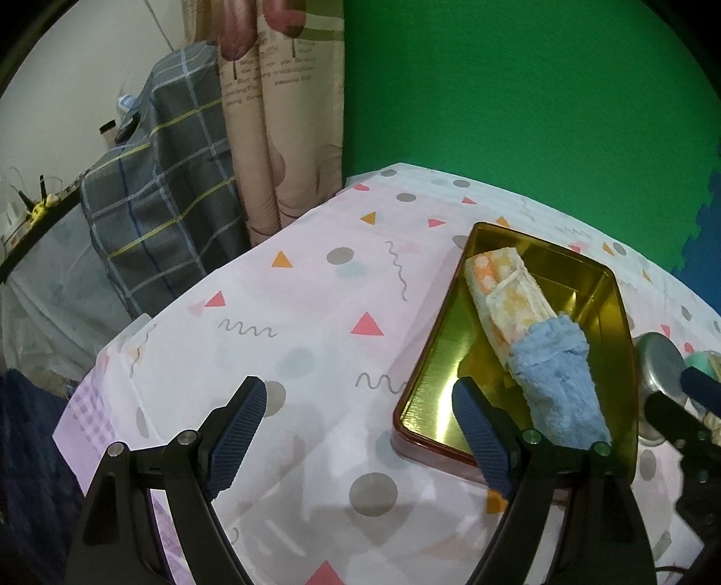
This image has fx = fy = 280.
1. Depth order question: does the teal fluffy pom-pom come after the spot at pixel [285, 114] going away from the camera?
The camera can't see the teal fluffy pom-pom from here.
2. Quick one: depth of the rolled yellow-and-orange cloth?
8.1 in
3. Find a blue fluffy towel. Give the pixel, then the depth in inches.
[559, 374], 5.9 in
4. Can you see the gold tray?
yes
